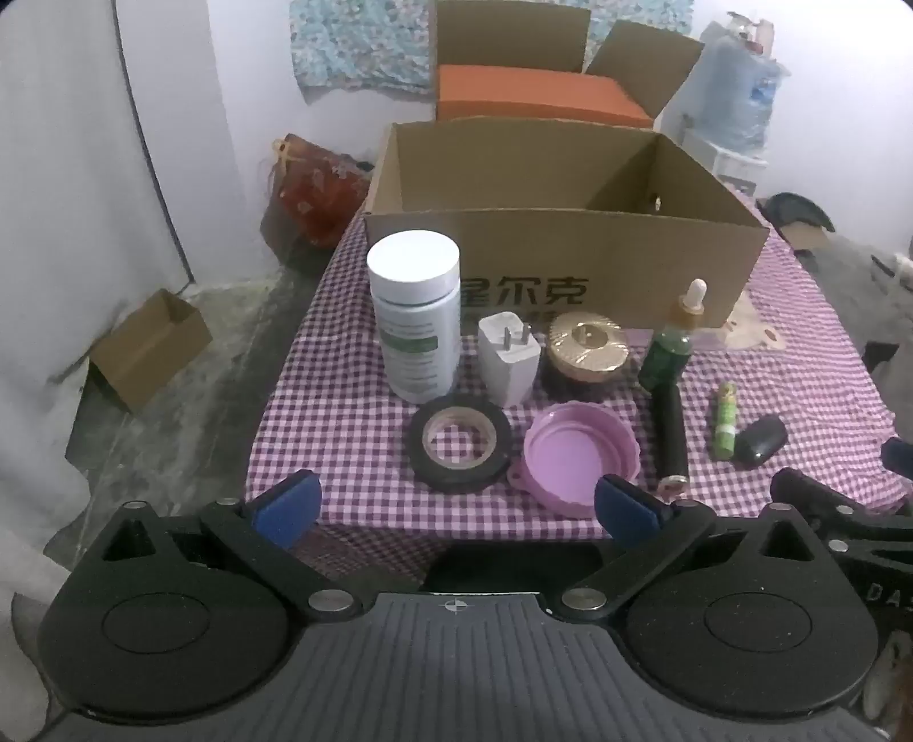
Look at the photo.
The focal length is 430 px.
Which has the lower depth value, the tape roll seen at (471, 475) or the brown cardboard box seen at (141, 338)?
the tape roll
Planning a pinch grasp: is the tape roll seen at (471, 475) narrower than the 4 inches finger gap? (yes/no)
yes
